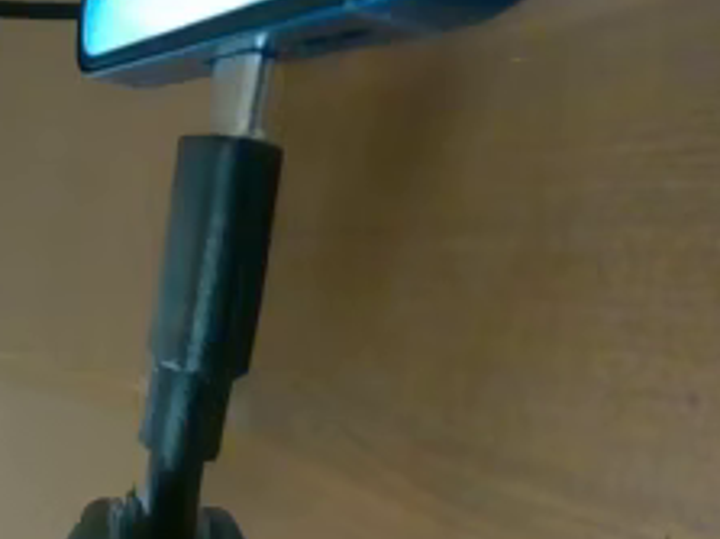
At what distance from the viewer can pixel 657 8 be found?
0.536 meters

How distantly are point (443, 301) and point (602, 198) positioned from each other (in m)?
0.134

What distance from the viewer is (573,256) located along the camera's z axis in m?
0.547

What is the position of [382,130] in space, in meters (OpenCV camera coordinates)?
(0.014, -0.100, 0.762)

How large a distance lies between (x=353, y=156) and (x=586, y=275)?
0.295m

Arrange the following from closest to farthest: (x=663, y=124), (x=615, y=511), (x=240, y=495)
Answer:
1. (x=615, y=511)
2. (x=663, y=124)
3. (x=240, y=495)

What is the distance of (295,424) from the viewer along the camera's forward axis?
766 millimetres

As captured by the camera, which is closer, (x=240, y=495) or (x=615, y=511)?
(x=615, y=511)

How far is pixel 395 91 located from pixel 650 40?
0.255 metres

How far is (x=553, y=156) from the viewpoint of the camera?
0.579m

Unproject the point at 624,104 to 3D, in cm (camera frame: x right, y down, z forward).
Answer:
(12.7, -8.2, 54.0)

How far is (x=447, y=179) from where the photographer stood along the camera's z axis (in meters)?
0.670

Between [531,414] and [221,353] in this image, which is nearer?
[221,353]

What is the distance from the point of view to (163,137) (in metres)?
0.877

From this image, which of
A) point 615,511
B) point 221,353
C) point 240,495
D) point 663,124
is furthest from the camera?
point 240,495

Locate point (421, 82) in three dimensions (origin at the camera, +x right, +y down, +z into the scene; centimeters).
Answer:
(4.0, -12.9, 73.1)

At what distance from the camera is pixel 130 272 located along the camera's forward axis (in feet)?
2.827

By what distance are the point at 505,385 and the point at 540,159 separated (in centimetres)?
12.3

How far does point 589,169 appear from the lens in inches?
21.79

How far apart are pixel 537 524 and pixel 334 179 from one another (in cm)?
36.1

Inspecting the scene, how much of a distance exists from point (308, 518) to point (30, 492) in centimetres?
24.9

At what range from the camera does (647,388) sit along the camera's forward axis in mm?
484
